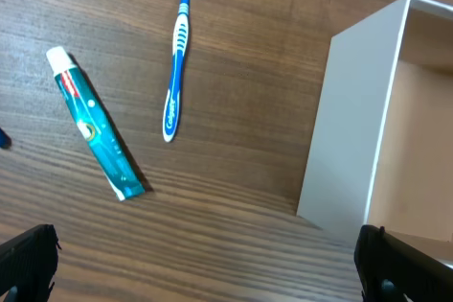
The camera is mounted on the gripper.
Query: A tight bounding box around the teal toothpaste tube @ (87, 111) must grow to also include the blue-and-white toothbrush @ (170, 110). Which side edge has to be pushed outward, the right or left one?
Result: right
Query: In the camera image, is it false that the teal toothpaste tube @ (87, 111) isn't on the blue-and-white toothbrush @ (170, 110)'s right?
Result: no
